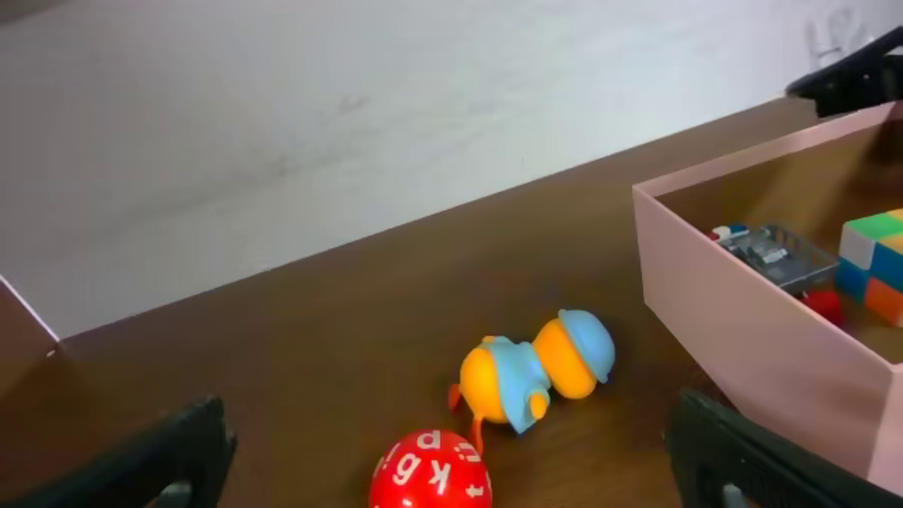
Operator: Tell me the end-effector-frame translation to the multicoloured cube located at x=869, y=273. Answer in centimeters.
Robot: Right by 25.7 centimeters, down by 6.1 centimeters, forward by 17.7 centimeters.
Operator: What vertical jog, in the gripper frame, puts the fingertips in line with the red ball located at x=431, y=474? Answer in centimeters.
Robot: Down by 11.3 centimeters.
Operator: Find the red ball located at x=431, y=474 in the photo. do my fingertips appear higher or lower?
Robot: Higher.
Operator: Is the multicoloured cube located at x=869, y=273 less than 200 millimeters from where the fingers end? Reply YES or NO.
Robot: NO.
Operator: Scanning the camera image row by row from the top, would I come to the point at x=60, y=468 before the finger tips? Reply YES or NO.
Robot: NO.
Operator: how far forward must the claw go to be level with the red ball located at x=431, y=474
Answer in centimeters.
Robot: 7.5 centimeters.
